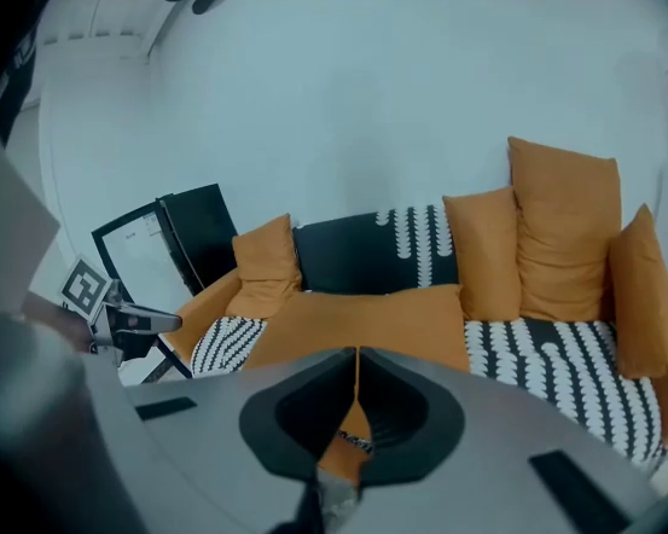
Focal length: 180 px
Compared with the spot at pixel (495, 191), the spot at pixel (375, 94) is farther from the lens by 8 centimetres.
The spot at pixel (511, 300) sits 33 centimetres from the camera.
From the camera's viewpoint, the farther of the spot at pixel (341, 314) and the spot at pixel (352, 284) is the spot at pixel (352, 284).
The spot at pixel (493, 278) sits 35 centimetres from the camera.
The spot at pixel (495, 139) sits 34 centimetres from the camera.
